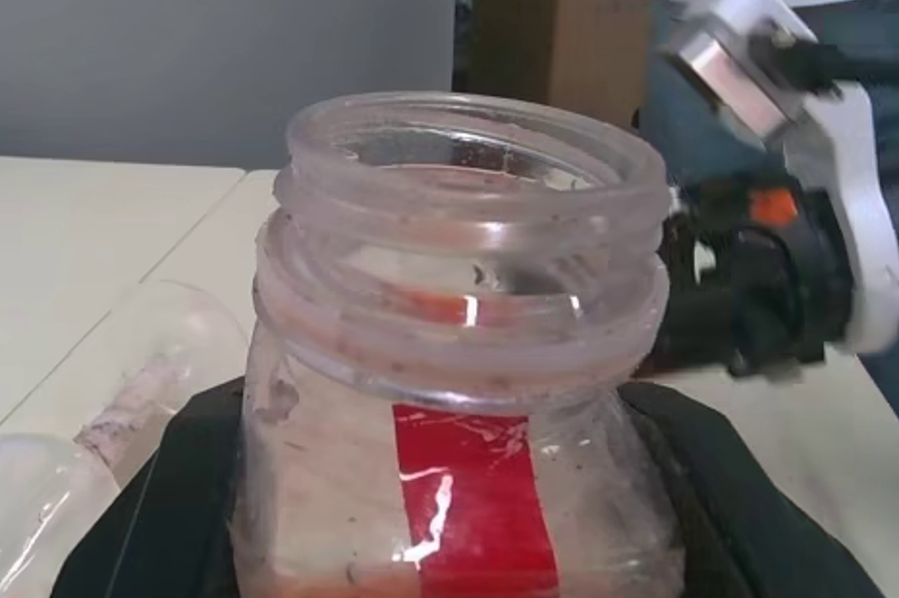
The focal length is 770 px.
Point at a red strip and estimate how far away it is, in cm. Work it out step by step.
Position in the image: (483, 548)
Endpoints: (421, 597), (558, 590)
Apparent size = √((558 − 421)² + (597 − 590)²) = 137 px
Actual size ≈ 1.1 cm
Depth = focal length × actual size / apparent size = 770 × 1.1 / 137 = 6.2 cm
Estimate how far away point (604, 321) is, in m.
0.07
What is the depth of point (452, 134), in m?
0.09
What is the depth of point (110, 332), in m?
0.41
